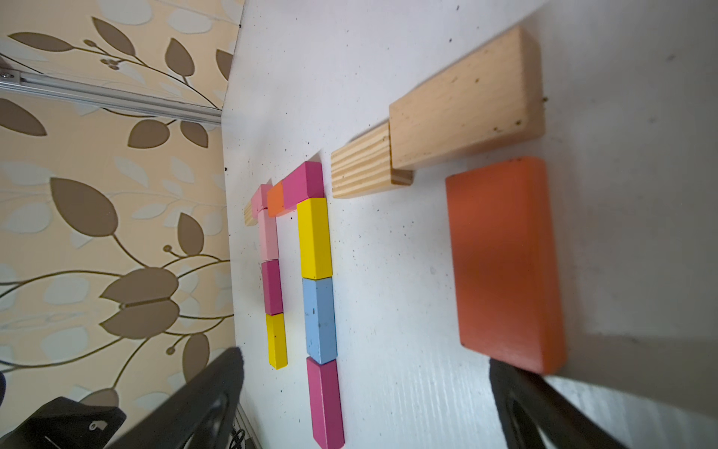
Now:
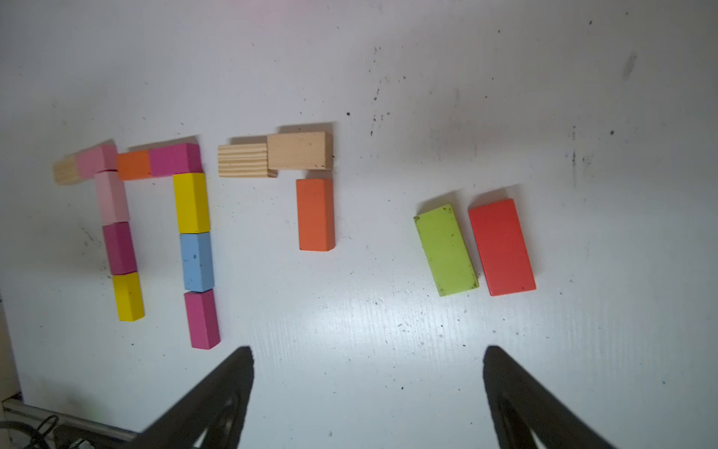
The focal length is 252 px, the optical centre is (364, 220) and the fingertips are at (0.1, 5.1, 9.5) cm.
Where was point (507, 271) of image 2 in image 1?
out of view
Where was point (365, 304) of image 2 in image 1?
out of view
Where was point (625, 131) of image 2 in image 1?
out of view
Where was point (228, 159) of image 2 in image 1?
[341, 168]
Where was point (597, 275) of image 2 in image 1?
out of view
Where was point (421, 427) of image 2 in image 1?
out of view
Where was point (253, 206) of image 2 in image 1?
[378, 239]
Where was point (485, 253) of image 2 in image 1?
out of view
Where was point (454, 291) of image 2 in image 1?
out of view
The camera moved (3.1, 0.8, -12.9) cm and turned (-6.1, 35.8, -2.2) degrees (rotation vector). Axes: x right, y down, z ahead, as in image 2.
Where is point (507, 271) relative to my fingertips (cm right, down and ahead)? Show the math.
In image 1: out of view, so can't triangulate
Estimated depth: about 17.8 cm
Right of the camera: about 10.1 cm
Down from the camera: about 3.4 cm
Offset = (right, down, depth) - fingertips = (10.1, 3.4, 17.8) - (0.1, 5.1, 9.5) = (10.0, -1.7, 8.3) cm
Is that point where the fingertips would close? no
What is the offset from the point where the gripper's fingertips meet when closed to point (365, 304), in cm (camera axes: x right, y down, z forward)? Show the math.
In image 1: out of view, so can't triangulate
Estimated depth: about 23.0 cm
Right of the camera: about 0.1 cm
Down from the camera: about 7.2 cm
Offset = (right, down, depth) - fingertips = (0.1, 7.2, 23.0) - (0.1, 5.1, 9.5) = (0.0, 2.1, 13.5) cm
Is that point where the fingertips would close? no
